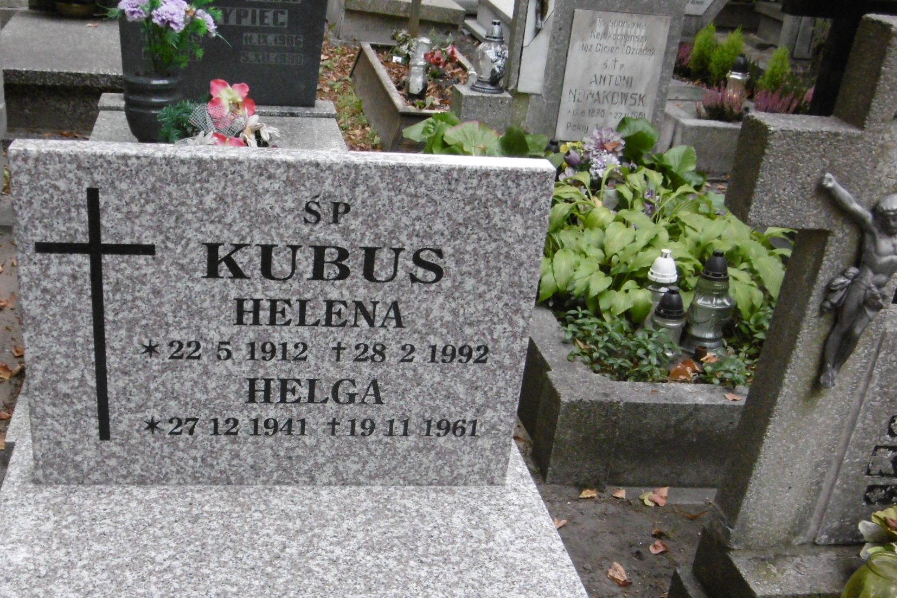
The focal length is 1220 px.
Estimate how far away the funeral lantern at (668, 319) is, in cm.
285.4
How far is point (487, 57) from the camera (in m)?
4.28
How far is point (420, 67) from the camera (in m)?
5.19
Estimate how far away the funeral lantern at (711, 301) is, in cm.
293.8
